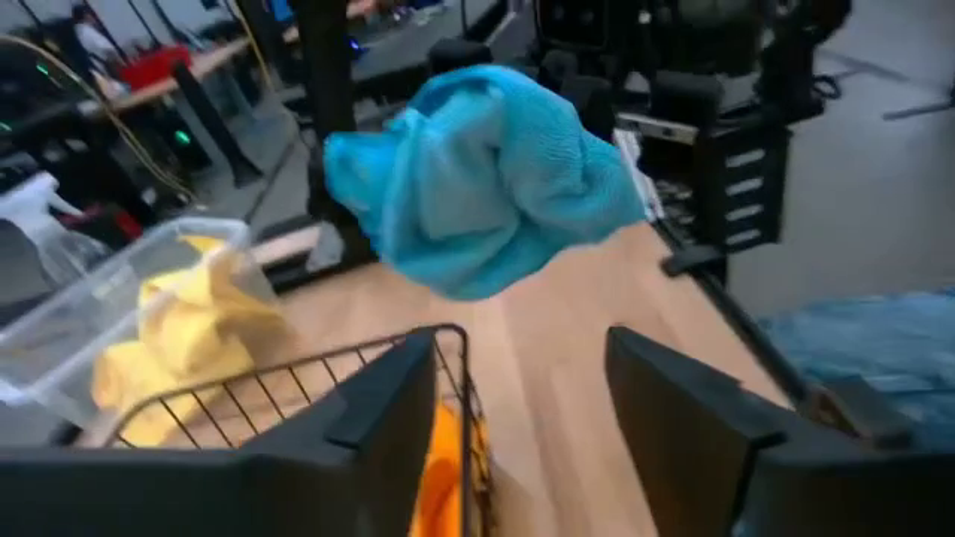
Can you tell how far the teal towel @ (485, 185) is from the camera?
189 millimetres
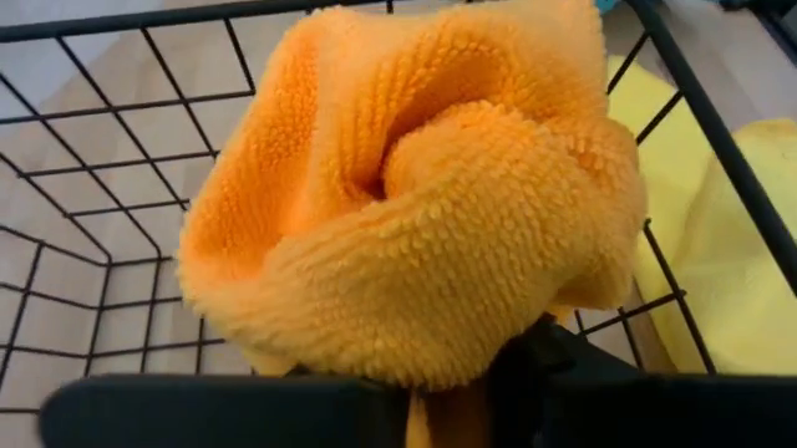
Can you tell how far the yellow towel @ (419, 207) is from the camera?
64 millimetres
